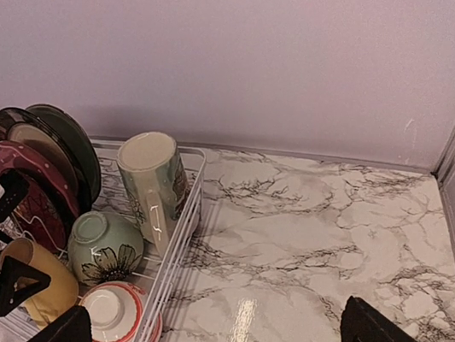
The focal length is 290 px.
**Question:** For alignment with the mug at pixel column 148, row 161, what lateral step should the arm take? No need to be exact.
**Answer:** Left by 7 cm

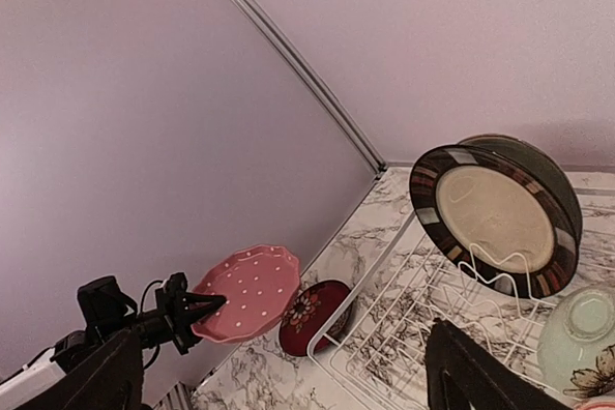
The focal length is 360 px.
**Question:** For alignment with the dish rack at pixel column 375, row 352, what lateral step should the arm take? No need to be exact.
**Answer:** Right by 14 cm

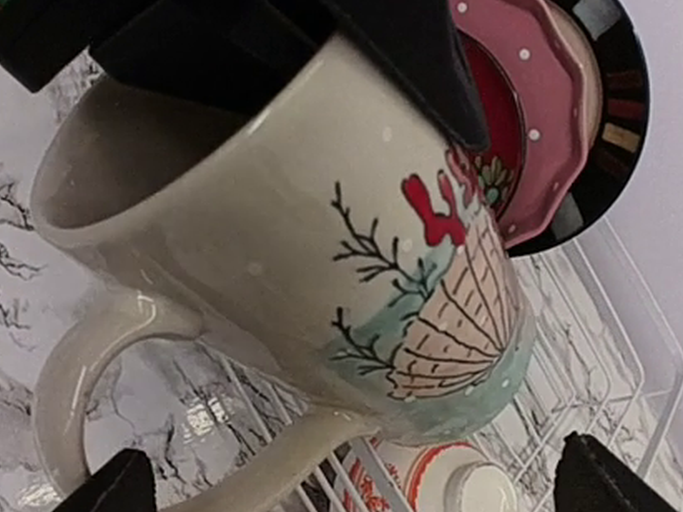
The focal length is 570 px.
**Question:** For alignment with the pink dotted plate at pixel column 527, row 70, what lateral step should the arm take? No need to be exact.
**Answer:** Right by 11 cm

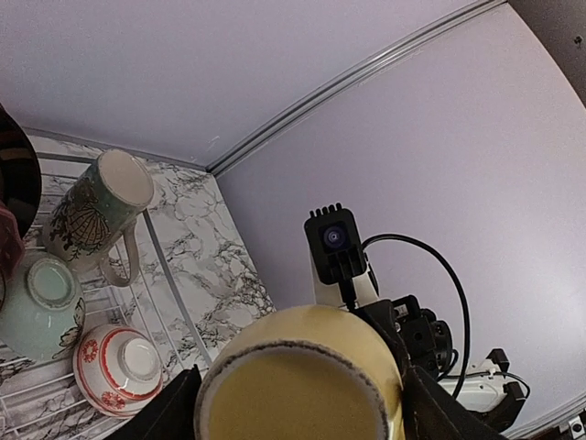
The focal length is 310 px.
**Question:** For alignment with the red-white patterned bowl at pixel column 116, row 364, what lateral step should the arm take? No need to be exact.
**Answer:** Left by 18 cm

